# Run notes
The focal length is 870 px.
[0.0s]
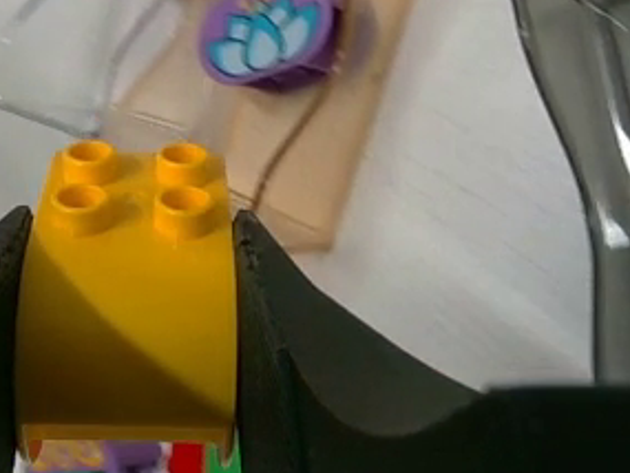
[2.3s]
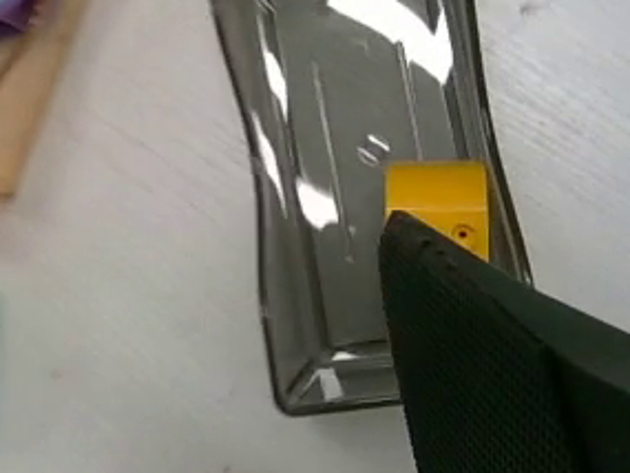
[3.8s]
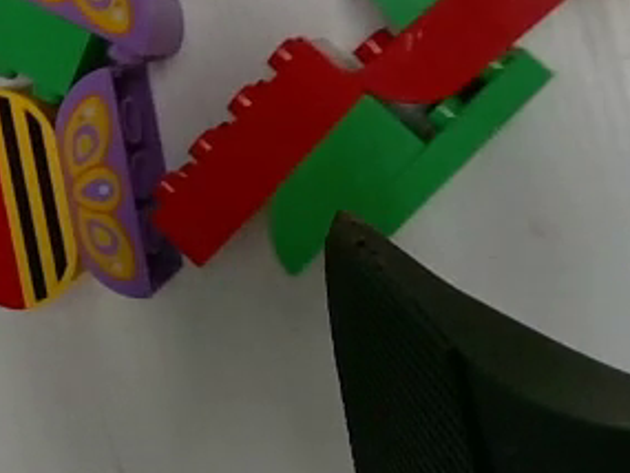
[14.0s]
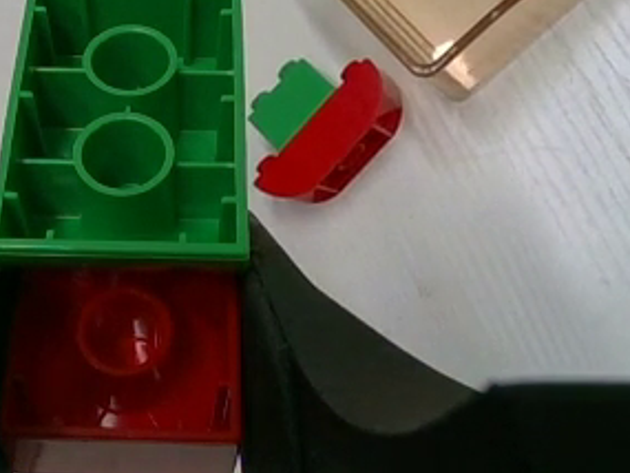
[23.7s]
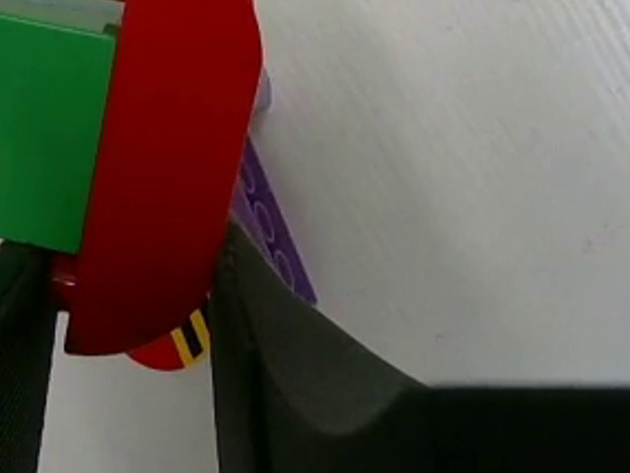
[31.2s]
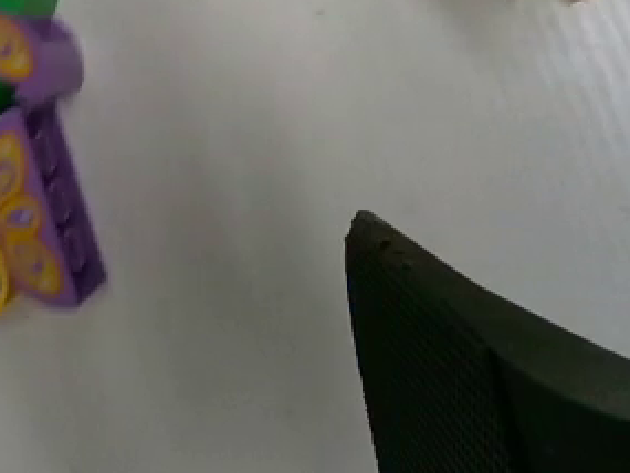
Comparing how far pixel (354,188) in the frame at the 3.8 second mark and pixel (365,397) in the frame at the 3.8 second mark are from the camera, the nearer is pixel (365,397) in the frame at the 3.8 second mark.
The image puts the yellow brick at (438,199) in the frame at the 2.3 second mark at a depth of 11.4 in.
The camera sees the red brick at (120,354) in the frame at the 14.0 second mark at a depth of 4.5 in.
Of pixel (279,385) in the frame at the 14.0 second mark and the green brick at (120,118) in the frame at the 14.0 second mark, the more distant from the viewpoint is the green brick at (120,118) in the frame at the 14.0 second mark.
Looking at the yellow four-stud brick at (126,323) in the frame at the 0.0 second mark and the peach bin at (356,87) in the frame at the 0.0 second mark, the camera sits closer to the yellow four-stud brick.
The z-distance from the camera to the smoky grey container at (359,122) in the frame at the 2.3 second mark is 13.0 in.
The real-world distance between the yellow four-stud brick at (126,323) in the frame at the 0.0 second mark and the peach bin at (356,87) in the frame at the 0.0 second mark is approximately 9.7 in.
